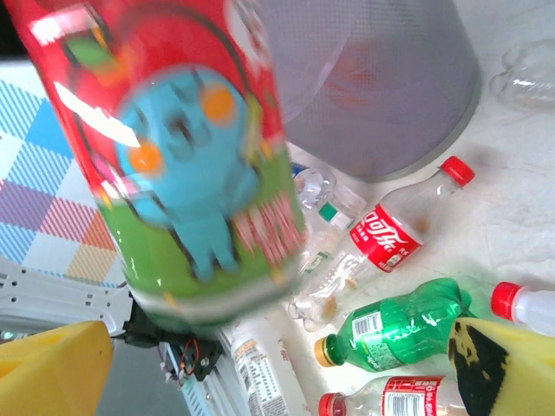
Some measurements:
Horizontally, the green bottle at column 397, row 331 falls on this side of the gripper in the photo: right
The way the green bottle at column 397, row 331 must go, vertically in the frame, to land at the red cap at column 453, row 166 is up.
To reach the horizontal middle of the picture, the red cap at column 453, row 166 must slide left.
